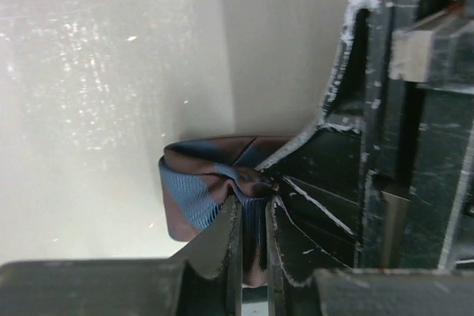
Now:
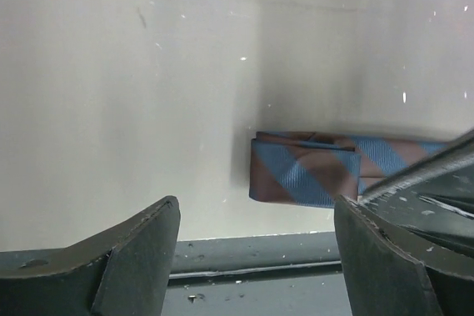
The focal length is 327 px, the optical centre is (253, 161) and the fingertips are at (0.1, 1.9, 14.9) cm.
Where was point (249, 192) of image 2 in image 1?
[167, 226]
